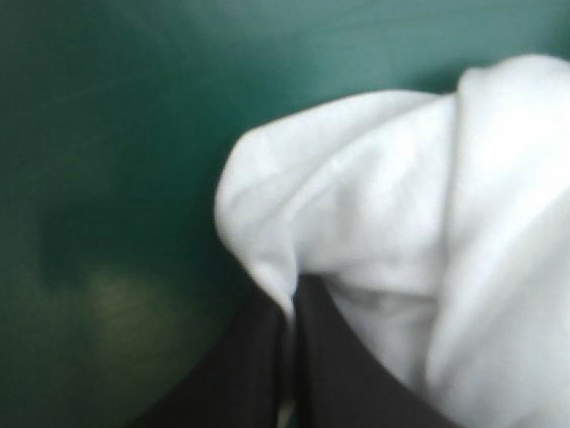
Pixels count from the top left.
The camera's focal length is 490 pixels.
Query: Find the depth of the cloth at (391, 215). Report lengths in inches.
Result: Close to 4.5 inches.
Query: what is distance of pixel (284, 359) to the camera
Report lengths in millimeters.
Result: Maybe 110 millimeters.
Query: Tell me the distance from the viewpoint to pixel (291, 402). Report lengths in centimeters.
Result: Roughly 11.5 centimeters from the viewpoint.
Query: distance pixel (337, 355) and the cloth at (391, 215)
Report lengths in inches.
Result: approx 1.6 inches
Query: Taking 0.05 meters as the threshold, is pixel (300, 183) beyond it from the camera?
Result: Yes.
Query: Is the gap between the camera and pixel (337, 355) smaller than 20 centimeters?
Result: Yes.
